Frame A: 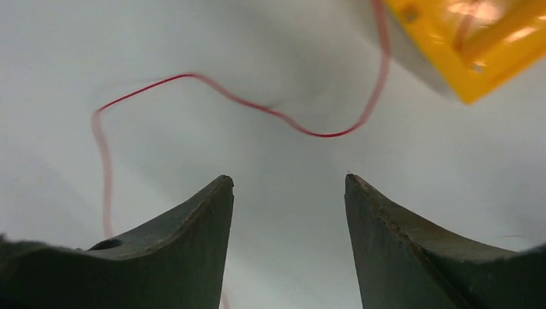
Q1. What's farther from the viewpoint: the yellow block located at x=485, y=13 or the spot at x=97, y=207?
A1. The spot at x=97, y=207.

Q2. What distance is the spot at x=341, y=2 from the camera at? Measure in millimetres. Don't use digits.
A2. Two hundred nine millimetres.

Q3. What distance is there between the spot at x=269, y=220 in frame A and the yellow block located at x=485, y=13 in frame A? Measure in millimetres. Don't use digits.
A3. Two hundred nine millimetres.

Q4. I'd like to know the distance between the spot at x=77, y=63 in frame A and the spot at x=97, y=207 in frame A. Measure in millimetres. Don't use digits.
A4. One hundred forty-six millimetres.

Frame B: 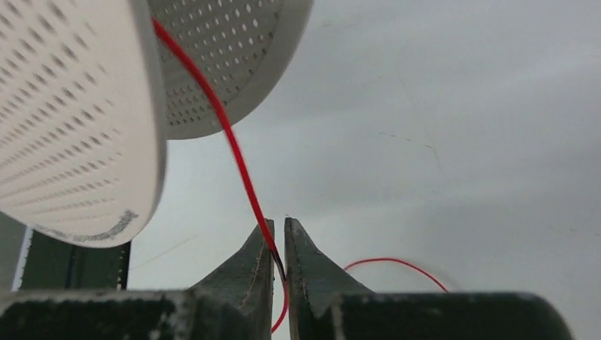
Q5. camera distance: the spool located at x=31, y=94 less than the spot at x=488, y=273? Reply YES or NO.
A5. YES.

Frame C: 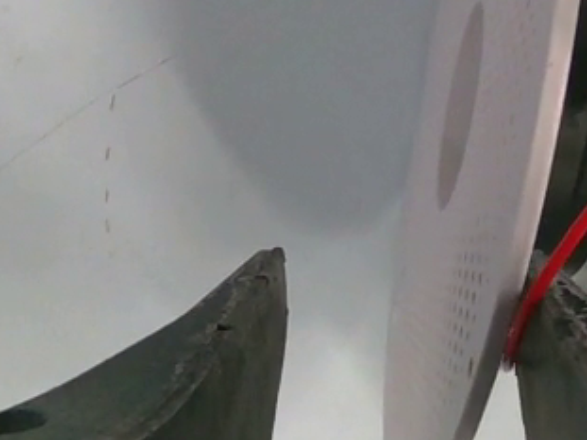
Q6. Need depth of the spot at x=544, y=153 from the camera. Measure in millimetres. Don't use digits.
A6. One hundred fifteen millimetres.

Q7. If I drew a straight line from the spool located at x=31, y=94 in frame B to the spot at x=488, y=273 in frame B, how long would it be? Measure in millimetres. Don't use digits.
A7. Three hundred eighteen millimetres.

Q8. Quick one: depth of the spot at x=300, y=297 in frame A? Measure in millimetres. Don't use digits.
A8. Two hundred ninety-two millimetres.

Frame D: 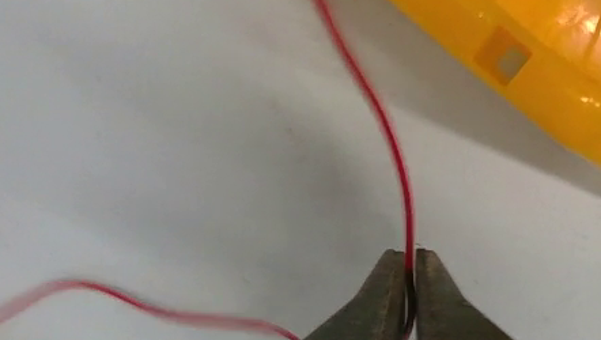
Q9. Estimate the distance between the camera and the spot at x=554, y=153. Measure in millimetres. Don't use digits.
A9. One hundred fifty-eight millimetres.

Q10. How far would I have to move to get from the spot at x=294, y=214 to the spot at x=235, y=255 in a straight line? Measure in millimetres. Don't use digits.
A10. Twenty-five millimetres.

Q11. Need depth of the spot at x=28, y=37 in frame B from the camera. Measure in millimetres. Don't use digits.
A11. Fifty-five millimetres.

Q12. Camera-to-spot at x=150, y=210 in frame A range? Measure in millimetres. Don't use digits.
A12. Three hundred twenty-eight millimetres.

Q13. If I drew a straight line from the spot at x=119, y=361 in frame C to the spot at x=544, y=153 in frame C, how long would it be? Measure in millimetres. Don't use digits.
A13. Sixty-four millimetres.

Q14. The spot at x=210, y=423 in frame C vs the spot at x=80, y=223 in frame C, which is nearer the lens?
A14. The spot at x=210, y=423 in frame C.

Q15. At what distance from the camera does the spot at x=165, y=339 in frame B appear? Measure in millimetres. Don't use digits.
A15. Thirty-one millimetres.

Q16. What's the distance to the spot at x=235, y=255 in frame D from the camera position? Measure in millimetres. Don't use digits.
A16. One hundred ninety-nine millimetres.

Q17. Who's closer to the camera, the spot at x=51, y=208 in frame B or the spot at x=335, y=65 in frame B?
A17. The spot at x=51, y=208 in frame B.

